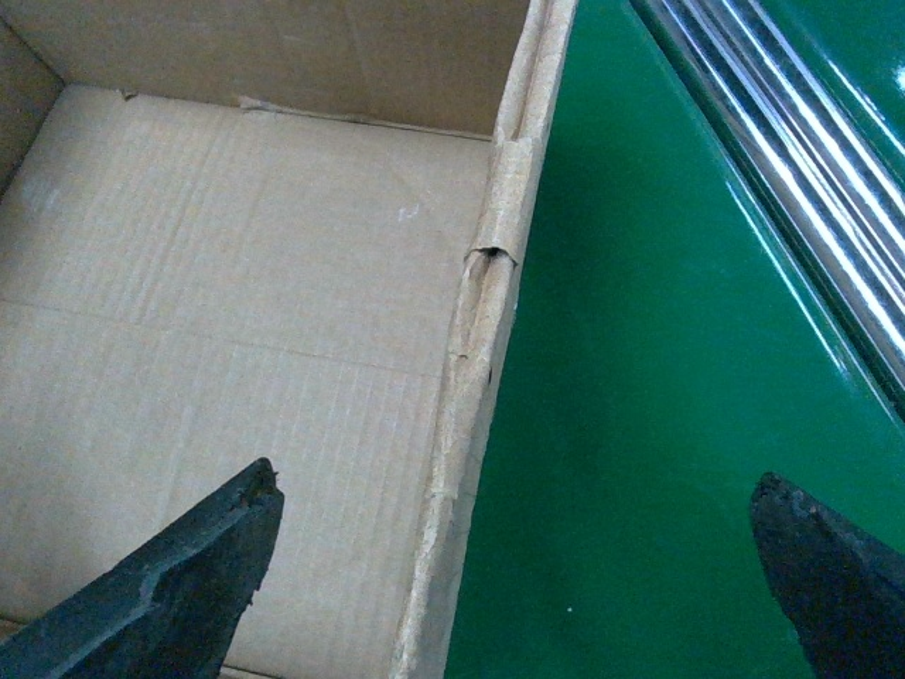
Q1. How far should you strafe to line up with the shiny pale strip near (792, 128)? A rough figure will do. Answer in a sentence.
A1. The side offset from the fingertips to the shiny pale strip near (792, 128) works out to 19 cm to the right.

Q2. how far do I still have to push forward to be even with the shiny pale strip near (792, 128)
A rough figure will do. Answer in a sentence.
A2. The along-axis distance from the fingertips to the shiny pale strip near (792, 128) works out to 30 cm.

